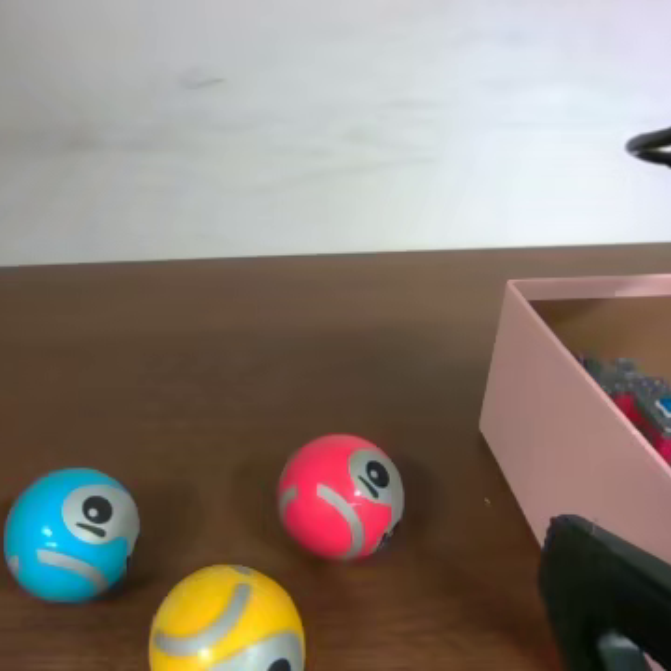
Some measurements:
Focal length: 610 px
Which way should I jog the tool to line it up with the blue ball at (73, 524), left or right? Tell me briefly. Left, judging by the image.
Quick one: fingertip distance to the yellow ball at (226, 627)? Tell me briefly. 13.2 centimeters, roughly.
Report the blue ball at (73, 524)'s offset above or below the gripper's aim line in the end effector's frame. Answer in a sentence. For the arm to point straight at the blue ball at (73, 524), its up/down shift in the gripper frame is 10.9 centimeters down.
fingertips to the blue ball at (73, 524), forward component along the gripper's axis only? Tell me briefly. About 12.0 centimeters, forward only.
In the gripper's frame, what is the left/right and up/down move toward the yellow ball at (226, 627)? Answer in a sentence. You'd move 1.1 centimeters to the left and 11.0 centimeters down.
